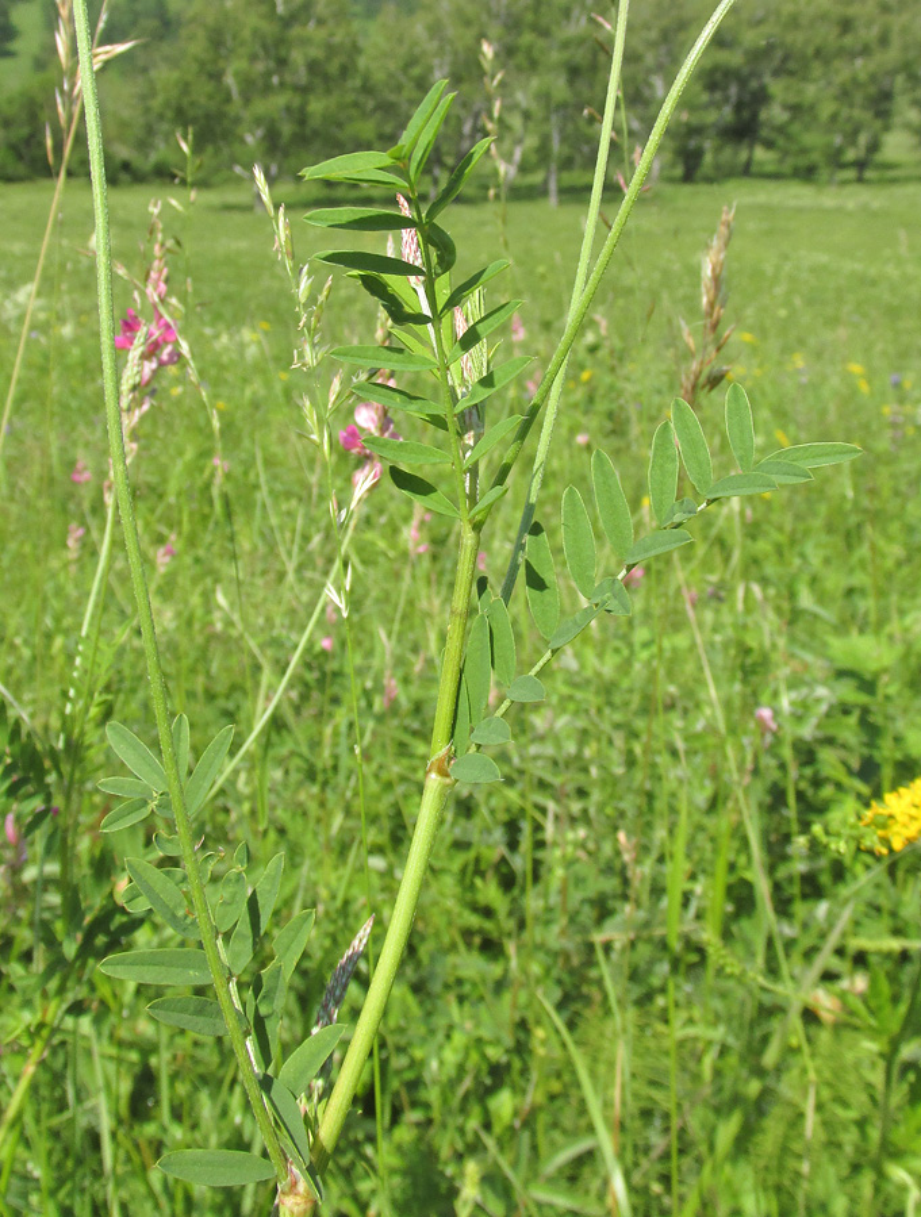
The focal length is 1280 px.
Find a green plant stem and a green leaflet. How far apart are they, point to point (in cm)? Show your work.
Green plant stem: at (415, 857), depth ≈ 22.0 cm
Green leaflet: at (254, 916), depth ≈ 26.3 cm
Difference across the image ≈ 4.0 cm
Depth difference = 26.3 − 22.0 = 4.3 cm
Straight-line distance = √(difference across the image² + depth difference²) = √(4.0² + 4.3²) = 5.9 cm
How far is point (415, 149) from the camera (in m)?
0.218
